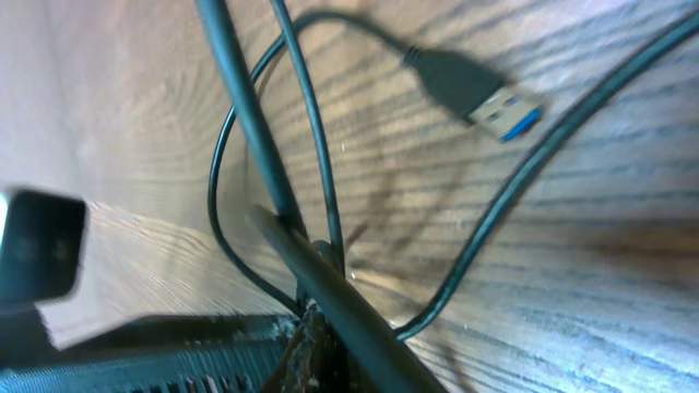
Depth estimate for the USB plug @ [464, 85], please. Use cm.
It's roughly 11.3 cm from the lens.
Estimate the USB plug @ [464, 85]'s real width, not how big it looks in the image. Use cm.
That'd be about 1.7 cm.
